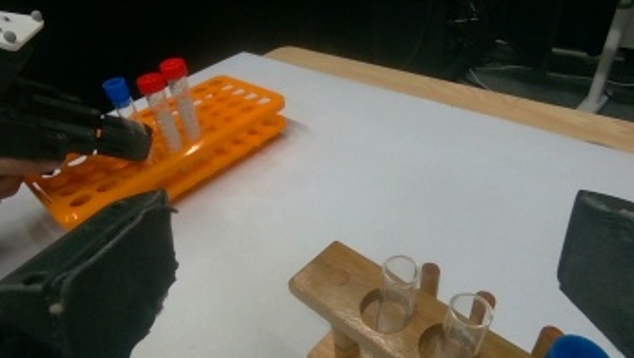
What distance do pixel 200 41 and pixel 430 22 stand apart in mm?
869

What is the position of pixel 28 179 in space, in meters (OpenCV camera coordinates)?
(-0.257, 0.001, 0.356)

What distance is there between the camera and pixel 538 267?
27.8 centimetres

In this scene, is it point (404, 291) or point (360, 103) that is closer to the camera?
point (404, 291)

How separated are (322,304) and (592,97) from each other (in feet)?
5.69

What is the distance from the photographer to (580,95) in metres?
1.64

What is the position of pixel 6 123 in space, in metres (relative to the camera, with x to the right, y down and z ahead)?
(-0.213, -0.038, 0.275)

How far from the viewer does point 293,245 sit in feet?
1.06

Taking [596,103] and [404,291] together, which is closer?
[404,291]

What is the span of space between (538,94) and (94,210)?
1822 mm

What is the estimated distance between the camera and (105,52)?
1138 mm

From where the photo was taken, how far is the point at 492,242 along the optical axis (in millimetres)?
301

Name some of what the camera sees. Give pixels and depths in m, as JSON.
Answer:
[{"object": "wooden rack", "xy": [377, 327], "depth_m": 0.164}]

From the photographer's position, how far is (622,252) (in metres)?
0.07

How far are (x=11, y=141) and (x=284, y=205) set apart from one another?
0.21 metres

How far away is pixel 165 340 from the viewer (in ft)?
0.88

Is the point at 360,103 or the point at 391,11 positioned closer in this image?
the point at 360,103

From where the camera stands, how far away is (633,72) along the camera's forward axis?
67.53 inches
